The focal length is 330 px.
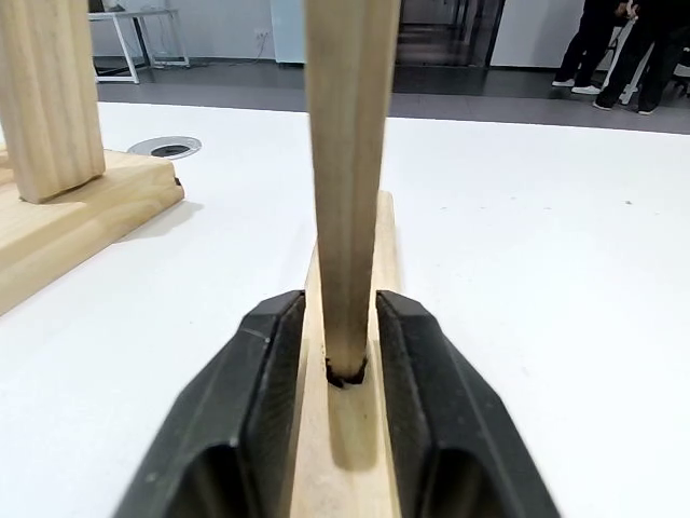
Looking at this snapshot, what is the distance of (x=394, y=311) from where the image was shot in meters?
0.08

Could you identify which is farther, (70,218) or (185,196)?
(185,196)

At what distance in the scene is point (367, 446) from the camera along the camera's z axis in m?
0.09

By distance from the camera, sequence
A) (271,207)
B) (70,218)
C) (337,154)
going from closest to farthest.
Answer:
(337,154), (70,218), (271,207)

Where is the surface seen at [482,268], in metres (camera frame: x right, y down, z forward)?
(0.066, -0.005, 0.157)

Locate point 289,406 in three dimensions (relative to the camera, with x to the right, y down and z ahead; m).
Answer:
(-0.013, 0.030, 0.077)

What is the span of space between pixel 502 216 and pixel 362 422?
0.510ft

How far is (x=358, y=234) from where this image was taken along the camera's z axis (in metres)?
0.07

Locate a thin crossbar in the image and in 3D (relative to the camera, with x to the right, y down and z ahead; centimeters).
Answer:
[346,163], at (0.0, -2.2, 6.4)

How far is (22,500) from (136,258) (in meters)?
0.10

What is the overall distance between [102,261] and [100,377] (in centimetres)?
7.0

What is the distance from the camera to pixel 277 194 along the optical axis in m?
0.21

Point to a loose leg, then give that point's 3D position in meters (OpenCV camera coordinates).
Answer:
(347, 259), at (0.001, -0.004, 0.076)

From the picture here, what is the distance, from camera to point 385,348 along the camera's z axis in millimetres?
83

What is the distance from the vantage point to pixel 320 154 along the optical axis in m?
0.06

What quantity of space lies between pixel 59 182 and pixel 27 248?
0.123 ft

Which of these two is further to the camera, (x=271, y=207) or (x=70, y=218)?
(x=271, y=207)

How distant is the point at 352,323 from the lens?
88mm

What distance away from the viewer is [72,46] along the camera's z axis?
0.453 feet
